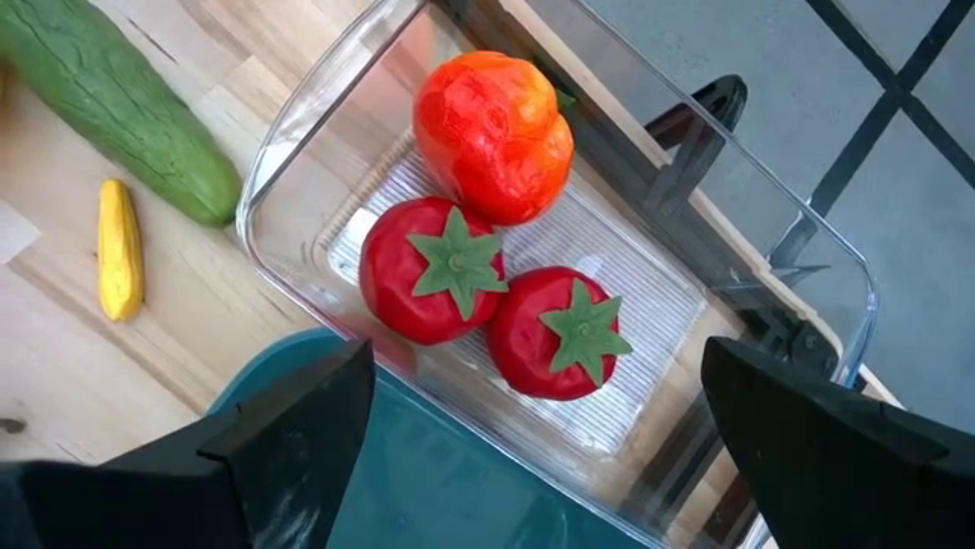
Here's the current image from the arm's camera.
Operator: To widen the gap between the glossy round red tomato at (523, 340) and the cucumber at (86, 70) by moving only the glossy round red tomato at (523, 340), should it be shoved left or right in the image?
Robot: right
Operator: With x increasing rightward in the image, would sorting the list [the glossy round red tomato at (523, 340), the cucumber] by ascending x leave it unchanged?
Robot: no
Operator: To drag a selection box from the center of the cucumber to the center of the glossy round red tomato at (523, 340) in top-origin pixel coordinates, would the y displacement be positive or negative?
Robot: positive
